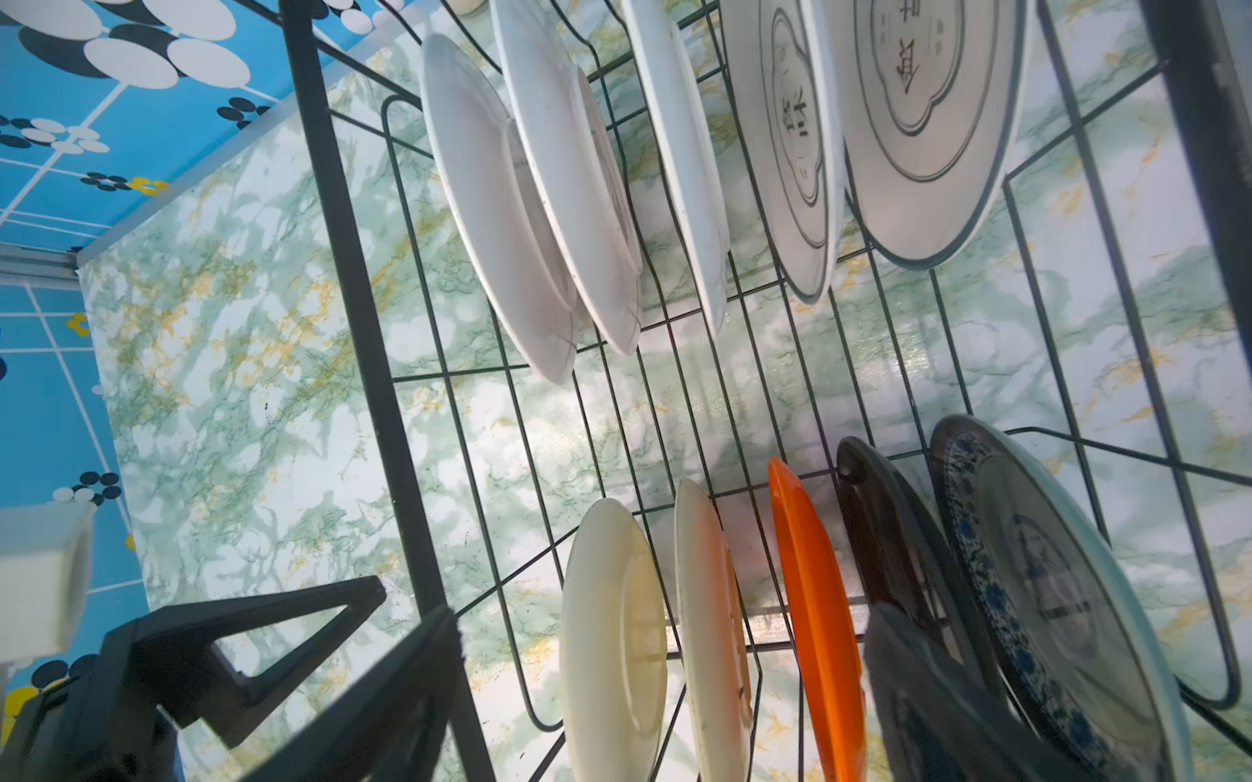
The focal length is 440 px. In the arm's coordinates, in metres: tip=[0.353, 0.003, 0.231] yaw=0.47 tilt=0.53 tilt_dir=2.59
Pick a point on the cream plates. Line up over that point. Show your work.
Cream plates: at (609, 622)
Going straight down, the gripper lands at: (746, 456)
Error right in the image ≈ -0.047 m
Error up in the image ≈ -0.051 m
Image right, in the arm's axes = (cos(yaw), sin(yaw)) = (cos(0.47), sin(0.47)) = (0.892, 0.453)
Image up, in the arm's axes = (-sin(yaw), cos(yaw)) = (-0.453, 0.892)
Move = error right * image right + error up * image up = -0.047 * (0.892, 0.453) + (-0.051) * (-0.453, 0.892) = (-0.019, -0.067) m
New position = tip + move = (0.353, 0.003) + (-0.019, -0.067) = (0.334, -0.064) m
Distance to move = sqrt((-0.019)^2 + (-0.067)^2) = 0.070 m
Lined up already (within 0.02 m)? 0.070 >= 0.02, so no
